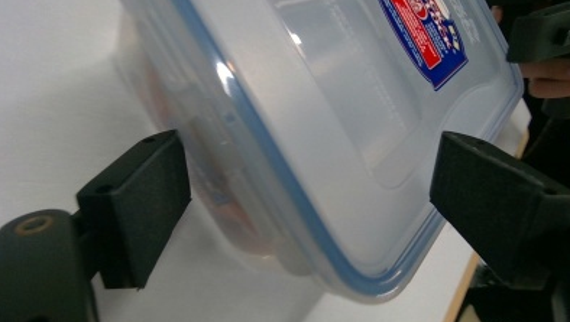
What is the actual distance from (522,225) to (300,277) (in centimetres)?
9.9

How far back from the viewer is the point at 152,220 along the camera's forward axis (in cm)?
7.9

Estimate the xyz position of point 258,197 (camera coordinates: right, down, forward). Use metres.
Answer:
(-0.007, 0.009, 0.082)

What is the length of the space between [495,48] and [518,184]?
132mm

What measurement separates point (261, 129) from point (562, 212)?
6.7 cm

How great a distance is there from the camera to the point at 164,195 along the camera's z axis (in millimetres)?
85

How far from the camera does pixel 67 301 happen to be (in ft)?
0.148

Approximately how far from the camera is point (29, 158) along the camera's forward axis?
10.3 centimetres

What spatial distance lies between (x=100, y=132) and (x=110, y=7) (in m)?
0.056

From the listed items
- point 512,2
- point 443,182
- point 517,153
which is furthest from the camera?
point 517,153

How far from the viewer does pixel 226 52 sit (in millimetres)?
75

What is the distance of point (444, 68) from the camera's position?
0.132 m

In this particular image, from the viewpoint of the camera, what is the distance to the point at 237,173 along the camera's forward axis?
0.275ft

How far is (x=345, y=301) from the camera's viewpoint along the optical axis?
15.8 cm

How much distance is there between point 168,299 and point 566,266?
0.378 feet

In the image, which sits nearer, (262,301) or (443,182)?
(443,182)

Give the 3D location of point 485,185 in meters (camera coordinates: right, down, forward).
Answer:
(0.051, 0.006, 0.078)

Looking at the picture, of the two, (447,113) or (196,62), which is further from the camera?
(447,113)

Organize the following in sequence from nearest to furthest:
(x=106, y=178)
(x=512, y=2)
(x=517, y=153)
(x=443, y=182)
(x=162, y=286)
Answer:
(x=106, y=178) < (x=443, y=182) < (x=162, y=286) < (x=512, y=2) < (x=517, y=153)

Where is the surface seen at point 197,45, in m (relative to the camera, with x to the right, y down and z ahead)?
(-0.020, -0.027, 0.072)

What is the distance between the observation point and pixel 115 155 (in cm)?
11.7

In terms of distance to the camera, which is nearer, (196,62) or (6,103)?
(196,62)

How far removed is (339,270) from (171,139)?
59 millimetres
